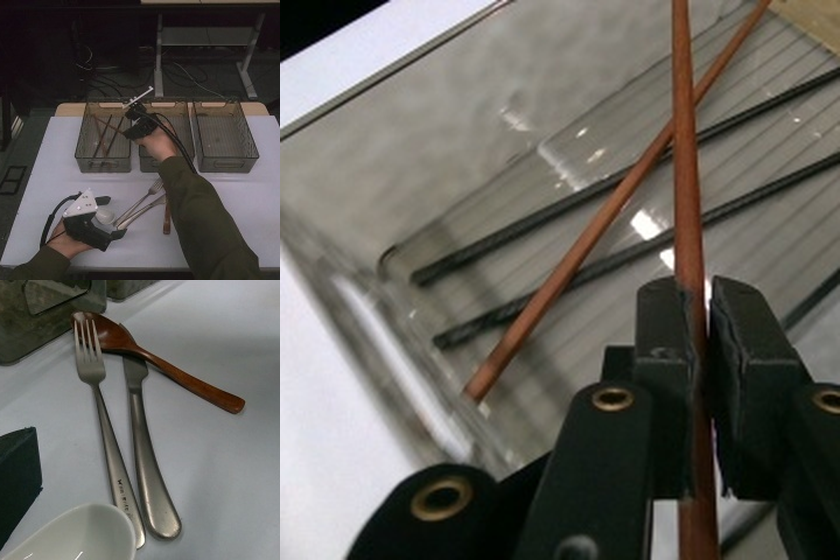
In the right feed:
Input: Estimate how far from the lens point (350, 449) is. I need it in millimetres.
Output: 215 mm
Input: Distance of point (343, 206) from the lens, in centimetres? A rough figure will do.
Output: 22 cm
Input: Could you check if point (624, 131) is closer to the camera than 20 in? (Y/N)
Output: Y
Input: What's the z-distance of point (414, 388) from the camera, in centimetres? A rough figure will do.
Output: 22 cm
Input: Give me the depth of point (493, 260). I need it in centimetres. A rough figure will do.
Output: 23 cm
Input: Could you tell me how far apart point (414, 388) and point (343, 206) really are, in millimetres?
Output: 78 mm
